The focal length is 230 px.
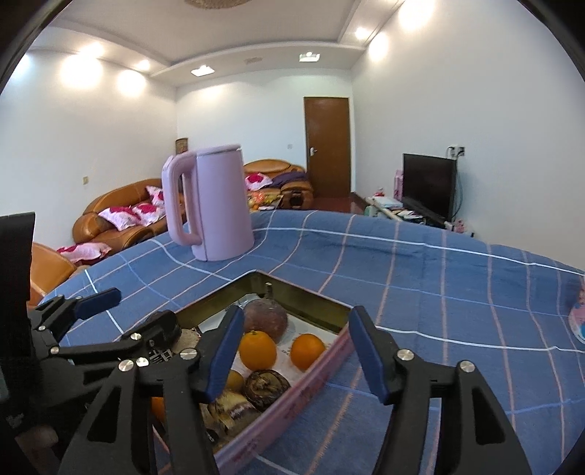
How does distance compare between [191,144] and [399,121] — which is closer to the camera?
[399,121]

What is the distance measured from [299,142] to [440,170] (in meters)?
3.132

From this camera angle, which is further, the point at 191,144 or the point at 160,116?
the point at 191,144

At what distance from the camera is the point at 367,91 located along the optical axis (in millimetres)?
2747

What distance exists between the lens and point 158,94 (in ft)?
9.216

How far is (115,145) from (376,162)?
380.1 cm

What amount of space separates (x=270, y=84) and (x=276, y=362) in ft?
15.127

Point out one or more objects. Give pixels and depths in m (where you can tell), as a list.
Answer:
- pink printed box [580,314]
- pink metal tin [293,398]: 0.131 m
- purple-brown round fruit [266,319]: 0.209 m
- tall pink kettle [210,203]: 0.373 m

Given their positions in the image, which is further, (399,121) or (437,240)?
(399,121)

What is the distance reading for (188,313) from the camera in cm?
21.8

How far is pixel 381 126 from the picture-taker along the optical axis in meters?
2.534

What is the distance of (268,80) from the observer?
336.2cm

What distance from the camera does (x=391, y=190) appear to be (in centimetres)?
256.2

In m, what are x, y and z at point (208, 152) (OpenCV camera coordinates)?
(-0.149, -0.170, 0.338)

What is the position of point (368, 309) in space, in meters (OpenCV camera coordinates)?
(0.093, 0.073, 0.267)

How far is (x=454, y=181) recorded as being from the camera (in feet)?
3.840

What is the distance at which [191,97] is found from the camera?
3.392m

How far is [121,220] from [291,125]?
3323 millimetres
